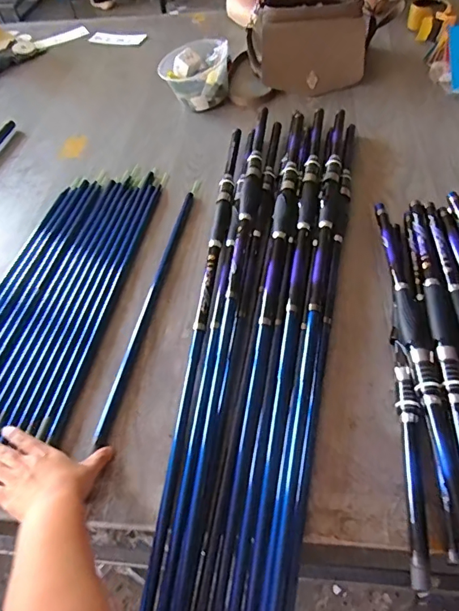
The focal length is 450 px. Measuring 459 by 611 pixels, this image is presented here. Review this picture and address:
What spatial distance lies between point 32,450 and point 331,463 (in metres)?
0.35

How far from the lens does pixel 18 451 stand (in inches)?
20.23

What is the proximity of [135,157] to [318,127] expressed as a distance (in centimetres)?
39.1

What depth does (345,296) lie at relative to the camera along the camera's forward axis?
67.4 centimetres

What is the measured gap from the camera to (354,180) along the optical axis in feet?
2.75

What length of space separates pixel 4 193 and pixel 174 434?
647 millimetres

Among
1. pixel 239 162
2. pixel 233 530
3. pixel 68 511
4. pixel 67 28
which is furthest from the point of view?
pixel 67 28

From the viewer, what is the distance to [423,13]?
3.769ft

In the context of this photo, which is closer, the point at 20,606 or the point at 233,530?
the point at 20,606

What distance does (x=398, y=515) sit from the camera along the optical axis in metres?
0.49

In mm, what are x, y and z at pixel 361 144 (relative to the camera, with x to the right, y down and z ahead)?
(271, -330, 914)

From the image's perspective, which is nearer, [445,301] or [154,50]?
[445,301]

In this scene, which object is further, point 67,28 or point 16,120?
point 67,28

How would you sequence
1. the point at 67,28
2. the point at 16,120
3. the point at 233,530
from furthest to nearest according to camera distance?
1. the point at 67,28
2. the point at 16,120
3. the point at 233,530

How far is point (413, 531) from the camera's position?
1.572 ft

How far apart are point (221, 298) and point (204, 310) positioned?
3.1 cm

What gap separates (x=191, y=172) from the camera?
906mm

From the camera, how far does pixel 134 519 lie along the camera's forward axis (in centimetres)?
51.3

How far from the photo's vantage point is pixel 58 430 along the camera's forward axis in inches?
22.93

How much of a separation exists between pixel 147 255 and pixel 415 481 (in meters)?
0.54

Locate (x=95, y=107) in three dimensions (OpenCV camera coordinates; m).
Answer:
(-0.328, -0.484, 1.092)

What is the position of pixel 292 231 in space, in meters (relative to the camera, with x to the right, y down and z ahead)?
(0.104, -0.123, 0.740)

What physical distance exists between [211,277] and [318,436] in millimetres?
282
